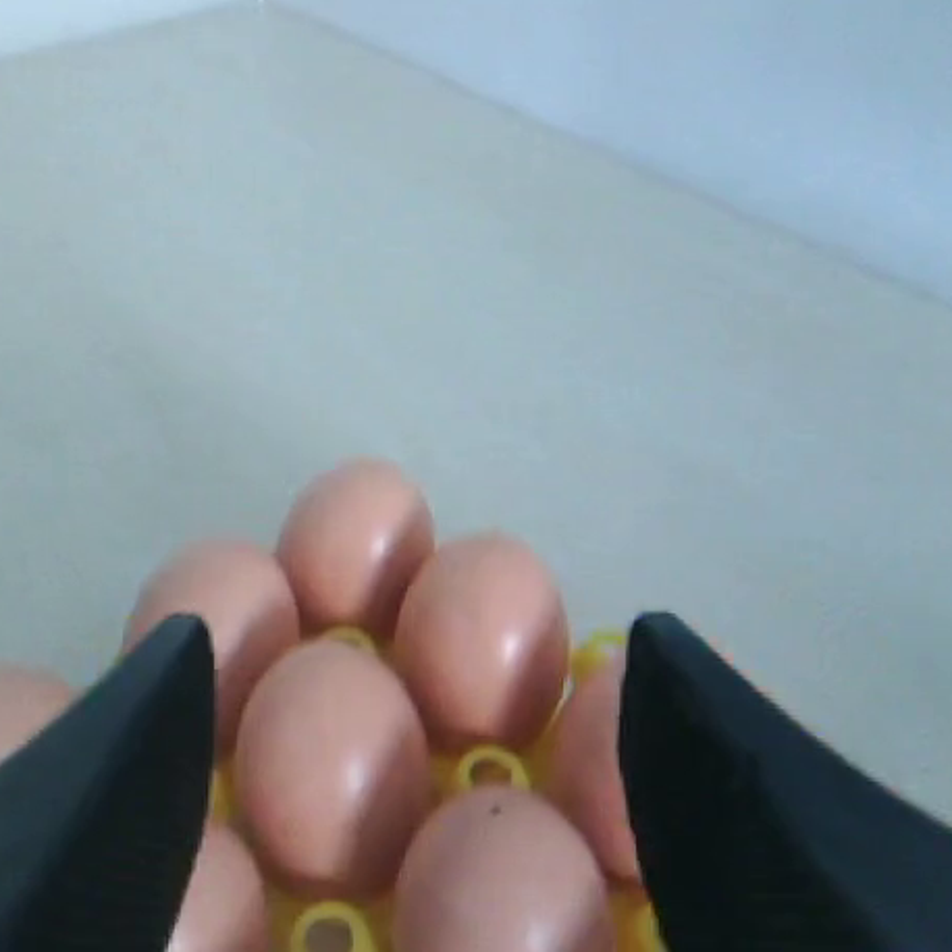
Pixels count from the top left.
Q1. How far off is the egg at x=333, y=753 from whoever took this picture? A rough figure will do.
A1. About 21 cm.

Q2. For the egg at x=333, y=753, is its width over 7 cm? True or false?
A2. False.

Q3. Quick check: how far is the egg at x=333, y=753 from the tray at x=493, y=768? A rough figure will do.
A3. About 4 cm.

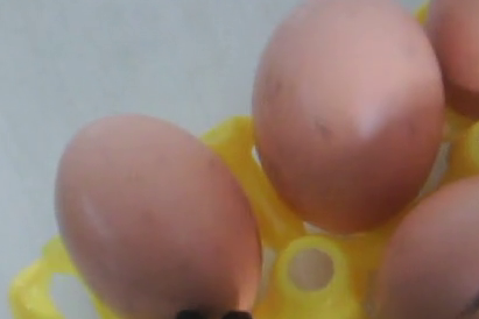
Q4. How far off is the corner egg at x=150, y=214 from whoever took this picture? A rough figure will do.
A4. About 11 cm.

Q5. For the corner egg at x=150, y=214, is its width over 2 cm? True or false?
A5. True.

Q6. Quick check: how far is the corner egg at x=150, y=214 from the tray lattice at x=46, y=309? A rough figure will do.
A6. About 6 cm.

